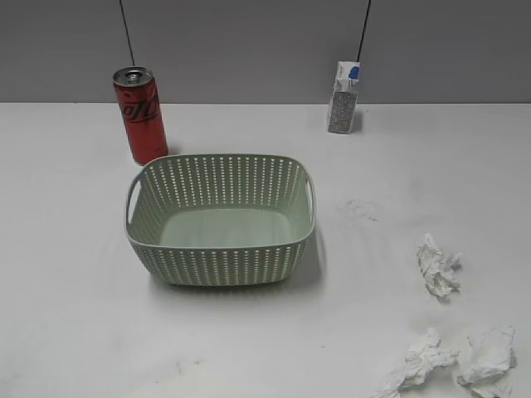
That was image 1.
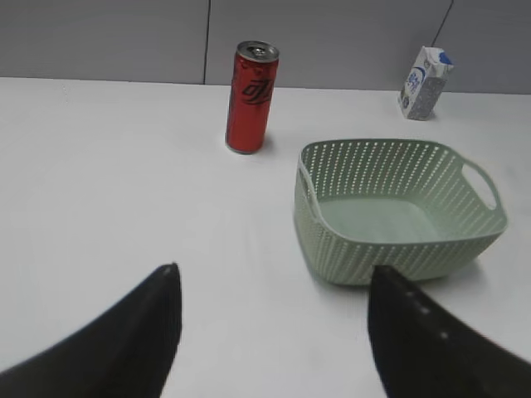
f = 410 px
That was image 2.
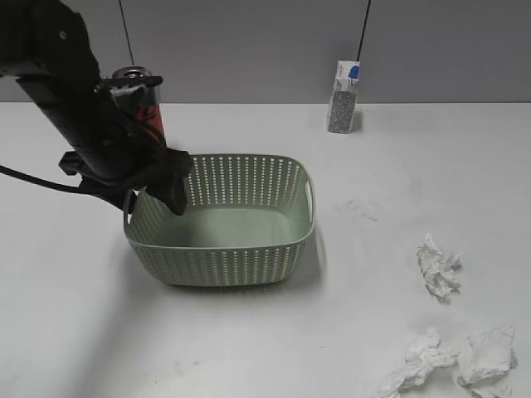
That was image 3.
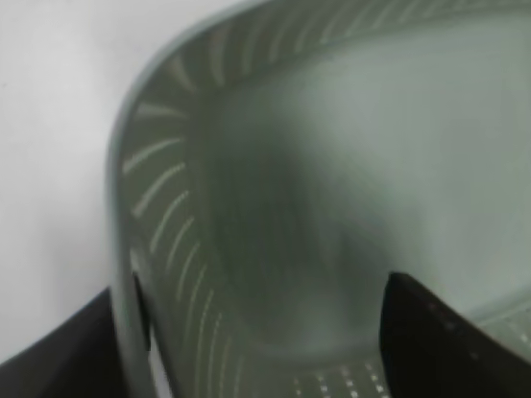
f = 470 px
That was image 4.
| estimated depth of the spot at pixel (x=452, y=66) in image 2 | 66 cm |
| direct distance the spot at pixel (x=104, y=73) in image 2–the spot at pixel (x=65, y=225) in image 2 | 30 cm |
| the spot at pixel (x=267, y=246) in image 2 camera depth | 44 cm |
